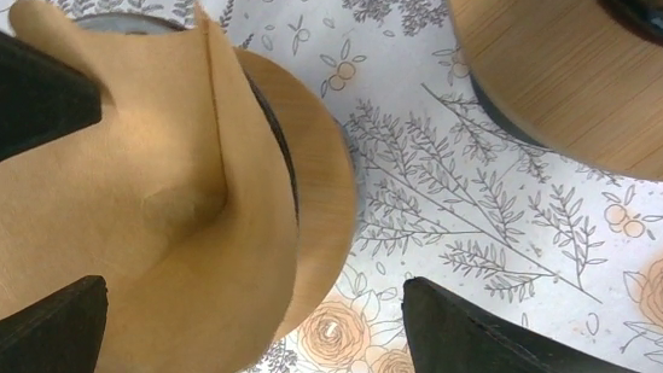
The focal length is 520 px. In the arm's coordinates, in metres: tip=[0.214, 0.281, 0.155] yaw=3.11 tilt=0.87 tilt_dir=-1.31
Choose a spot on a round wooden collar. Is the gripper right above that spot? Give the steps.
Round wooden collar: pixel (644, 110)
Going straight down, the gripper lands at: (253, 288)
Gap right in the image: about 0.096 m
Gap up in the image: about 0.046 m
Image right, in the arm's axes = (cos(yaw), sin(yaw)) = (cos(3.11), sin(3.11)) = (-1.000, 0.032)
Image up, in the arm's axes = (-sin(yaw), cos(yaw)) = (-0.032, -1.000)
Move = gap right * image right + gap up * image up = 0.096 * (-1.000, 0.032) + 0.046 * (-0.032, -1.000) = (-0.097, -0.043) m
Goal = tip + move = (0.214, 0.281) + (-0.097, -0.043) = (0.117, 0.238) m
Length of the move = sqrt((-0.097)^2 + (-0.043)^2) = 0.106 m
Lined up (within 0.02 m)? 0.106 >= 0.02, so no
